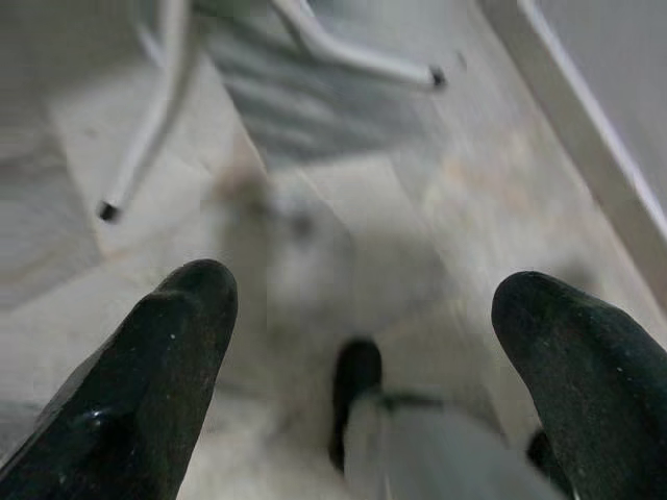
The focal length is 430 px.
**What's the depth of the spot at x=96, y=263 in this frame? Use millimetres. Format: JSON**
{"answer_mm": 645}

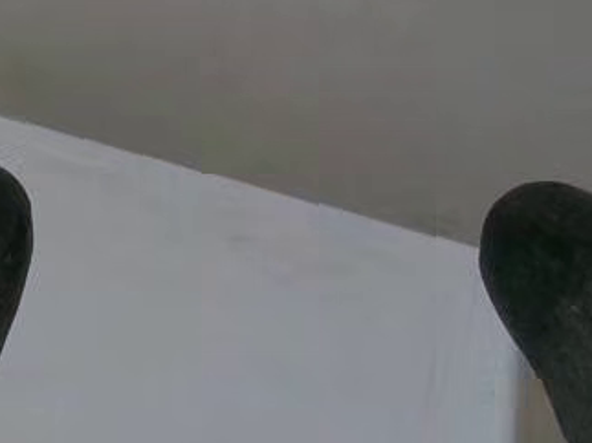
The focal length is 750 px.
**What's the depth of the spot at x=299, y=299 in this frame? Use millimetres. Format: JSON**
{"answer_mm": 321}

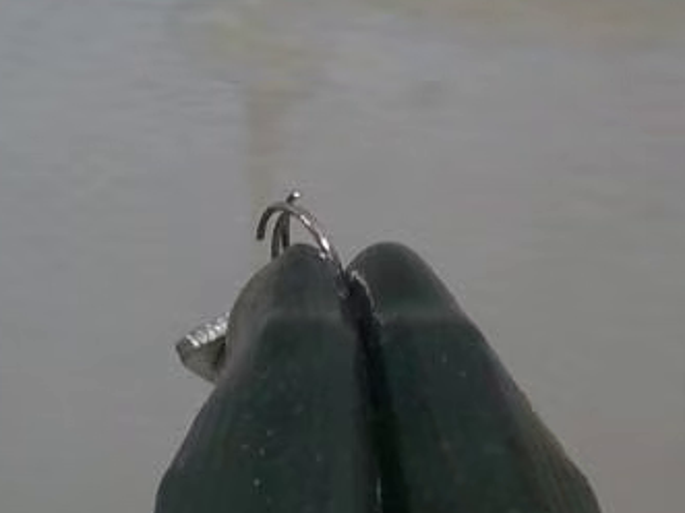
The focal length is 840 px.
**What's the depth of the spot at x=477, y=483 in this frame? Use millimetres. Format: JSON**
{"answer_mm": 63}

